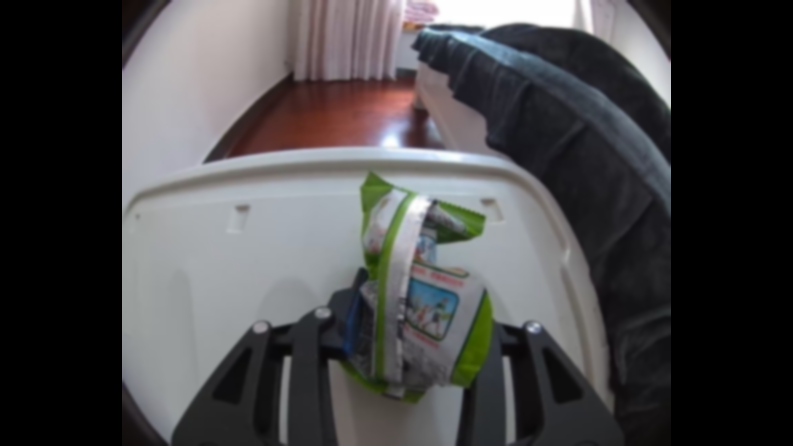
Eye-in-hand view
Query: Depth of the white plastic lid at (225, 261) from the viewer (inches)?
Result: 4.7
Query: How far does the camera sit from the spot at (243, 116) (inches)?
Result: 30.3
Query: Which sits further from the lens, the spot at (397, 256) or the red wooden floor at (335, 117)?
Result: red wooden floor at (335, 117)
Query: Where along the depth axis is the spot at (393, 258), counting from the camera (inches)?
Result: 3.1
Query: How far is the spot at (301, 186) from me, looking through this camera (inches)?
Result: 6.6
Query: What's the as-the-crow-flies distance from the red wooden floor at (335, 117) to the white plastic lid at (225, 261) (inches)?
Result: 41.5
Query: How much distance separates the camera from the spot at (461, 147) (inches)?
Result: 21.9
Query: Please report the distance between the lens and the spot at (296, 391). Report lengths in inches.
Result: 1.5
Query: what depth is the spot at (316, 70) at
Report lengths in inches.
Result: 47.8
